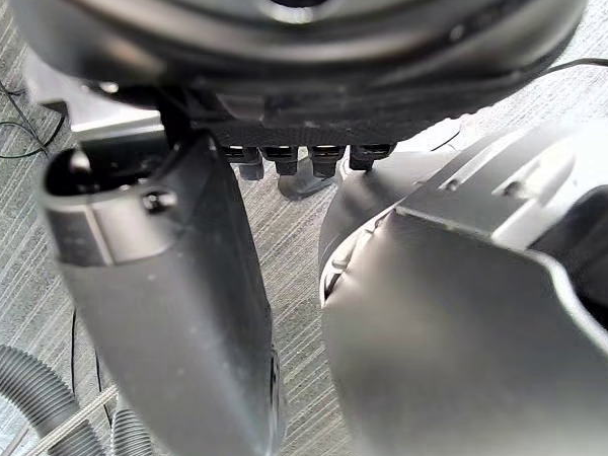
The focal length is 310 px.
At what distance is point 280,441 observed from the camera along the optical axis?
83 millimetres

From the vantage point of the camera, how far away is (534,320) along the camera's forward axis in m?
0.062

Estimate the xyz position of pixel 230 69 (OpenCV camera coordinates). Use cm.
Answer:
(-1.0, -2.2, 4.4)

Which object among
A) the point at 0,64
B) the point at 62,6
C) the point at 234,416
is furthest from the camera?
the point at 0,64

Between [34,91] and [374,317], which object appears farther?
[374,317]

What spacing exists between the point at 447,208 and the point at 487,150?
3.2 cm

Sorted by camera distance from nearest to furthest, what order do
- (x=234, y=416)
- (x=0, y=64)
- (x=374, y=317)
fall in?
(x=234, y=416)
(x=374, y=317)
(x=0, y=64)

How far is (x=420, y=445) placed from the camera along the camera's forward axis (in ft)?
0.215

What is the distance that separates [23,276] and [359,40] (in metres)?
0.938

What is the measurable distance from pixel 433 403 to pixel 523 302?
0.030 m

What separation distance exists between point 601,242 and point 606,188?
0.017m

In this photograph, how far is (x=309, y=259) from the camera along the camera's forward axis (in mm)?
632

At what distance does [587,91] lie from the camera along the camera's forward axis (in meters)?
0.524

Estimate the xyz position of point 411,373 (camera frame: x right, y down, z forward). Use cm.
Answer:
(2.6, 3.6, 7.4)

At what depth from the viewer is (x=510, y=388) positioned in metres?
0.060

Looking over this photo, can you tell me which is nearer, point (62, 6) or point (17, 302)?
point (62, 6)

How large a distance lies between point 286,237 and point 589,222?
0.570m

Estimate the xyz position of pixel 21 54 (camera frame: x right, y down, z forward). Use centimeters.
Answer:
(-55.4, -34.1, 59.9)

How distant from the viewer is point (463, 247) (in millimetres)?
81

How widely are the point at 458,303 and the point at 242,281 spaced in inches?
2.06

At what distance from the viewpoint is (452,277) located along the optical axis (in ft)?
0.259

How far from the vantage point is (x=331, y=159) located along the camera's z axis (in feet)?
0.389

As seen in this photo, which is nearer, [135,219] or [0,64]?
[135,219]
